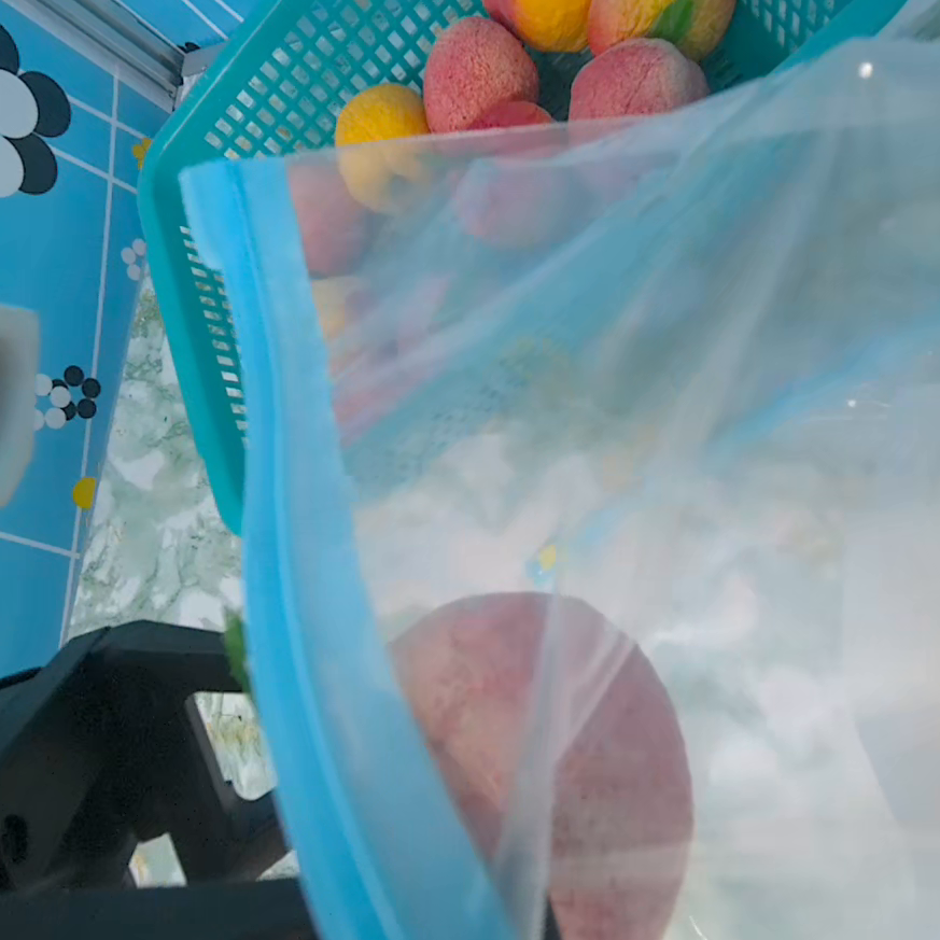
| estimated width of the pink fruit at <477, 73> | 56mm |
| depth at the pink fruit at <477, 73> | 373mm |
